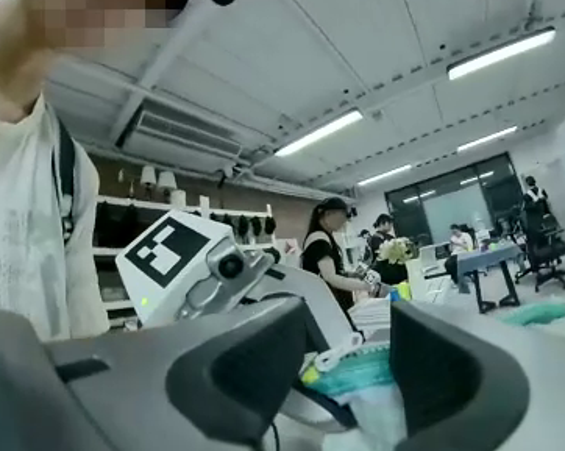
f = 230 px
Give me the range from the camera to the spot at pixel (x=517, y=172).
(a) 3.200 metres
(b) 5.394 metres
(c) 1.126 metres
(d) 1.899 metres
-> a
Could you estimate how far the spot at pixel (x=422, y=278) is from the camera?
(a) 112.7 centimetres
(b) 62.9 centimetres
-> a
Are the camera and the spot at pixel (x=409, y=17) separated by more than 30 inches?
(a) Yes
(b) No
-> a
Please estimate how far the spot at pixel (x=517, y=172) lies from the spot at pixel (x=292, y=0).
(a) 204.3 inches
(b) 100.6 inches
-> a
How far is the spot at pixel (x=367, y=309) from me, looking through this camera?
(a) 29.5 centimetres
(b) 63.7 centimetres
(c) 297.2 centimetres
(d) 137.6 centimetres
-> d
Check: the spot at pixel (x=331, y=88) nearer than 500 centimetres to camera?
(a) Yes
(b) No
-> a
